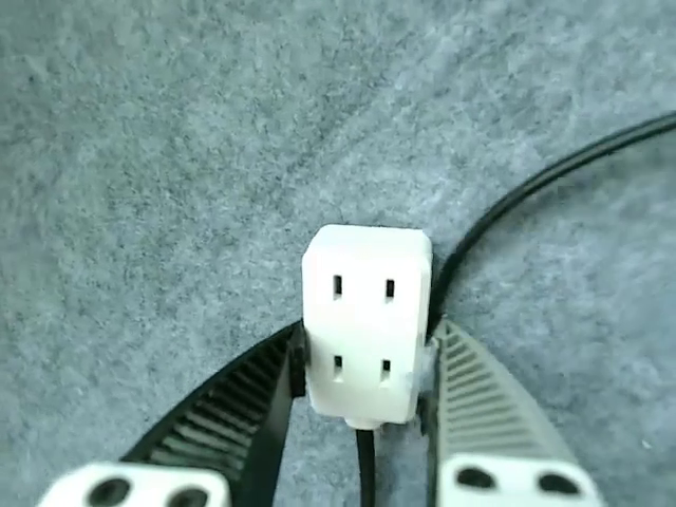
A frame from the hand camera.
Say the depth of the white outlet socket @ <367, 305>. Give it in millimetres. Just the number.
111
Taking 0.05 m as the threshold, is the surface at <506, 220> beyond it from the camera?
yes
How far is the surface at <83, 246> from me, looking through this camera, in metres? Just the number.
0.162
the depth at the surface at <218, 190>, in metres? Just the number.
0.136
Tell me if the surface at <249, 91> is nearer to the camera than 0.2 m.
yes
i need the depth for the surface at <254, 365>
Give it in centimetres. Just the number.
10.5
